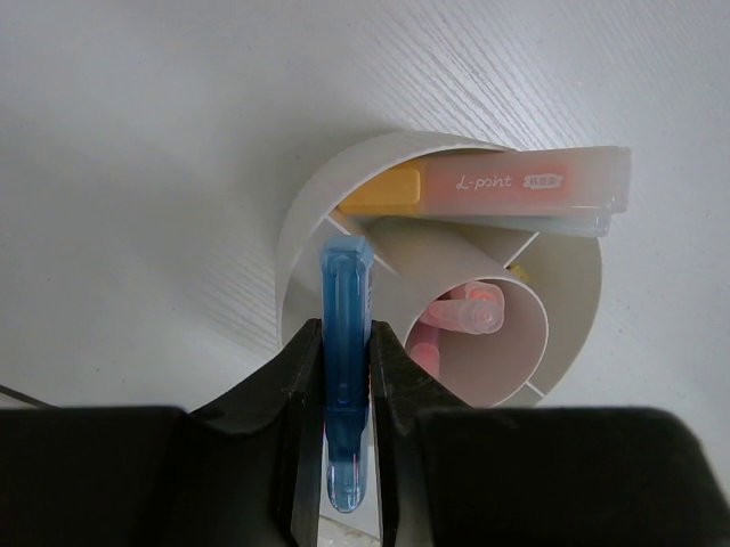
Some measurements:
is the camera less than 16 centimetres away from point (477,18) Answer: Nope
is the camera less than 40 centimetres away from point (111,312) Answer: Yep
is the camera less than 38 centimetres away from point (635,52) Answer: Yep
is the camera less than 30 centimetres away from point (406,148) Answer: Yep
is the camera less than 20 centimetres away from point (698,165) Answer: Nope
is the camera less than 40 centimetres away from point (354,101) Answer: Yep
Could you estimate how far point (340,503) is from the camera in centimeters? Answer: 13.6
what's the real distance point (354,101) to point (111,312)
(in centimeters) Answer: 18.0
